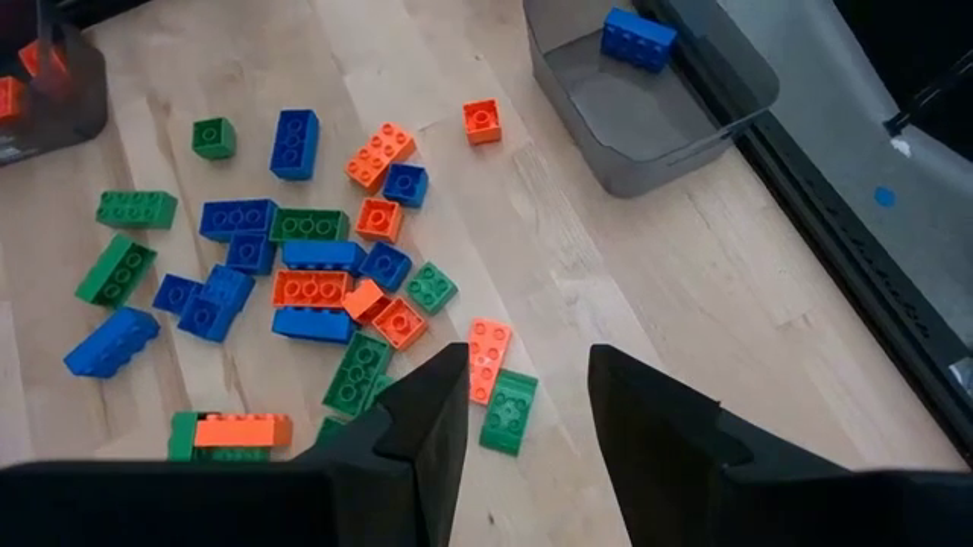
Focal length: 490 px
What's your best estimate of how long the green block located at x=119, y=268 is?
~6.1 centimeters
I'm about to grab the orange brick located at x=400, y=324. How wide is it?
~3.6 centimeters
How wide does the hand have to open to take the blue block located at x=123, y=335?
~3.5 centimeters
